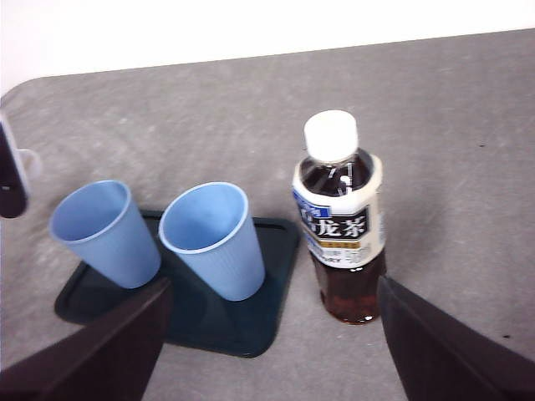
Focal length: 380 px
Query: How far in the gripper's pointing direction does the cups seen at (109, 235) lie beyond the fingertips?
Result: 21.5 centimetres
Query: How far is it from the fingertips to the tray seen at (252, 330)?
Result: 25.9 centimetres
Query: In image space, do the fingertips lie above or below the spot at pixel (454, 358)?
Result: above
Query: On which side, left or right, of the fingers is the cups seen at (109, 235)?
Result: left
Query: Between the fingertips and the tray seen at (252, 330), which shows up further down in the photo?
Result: the tray seen at (252, 330)
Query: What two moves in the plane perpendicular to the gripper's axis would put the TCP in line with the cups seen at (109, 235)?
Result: left: 15.5 centimetres; down: 8.8 centimetres
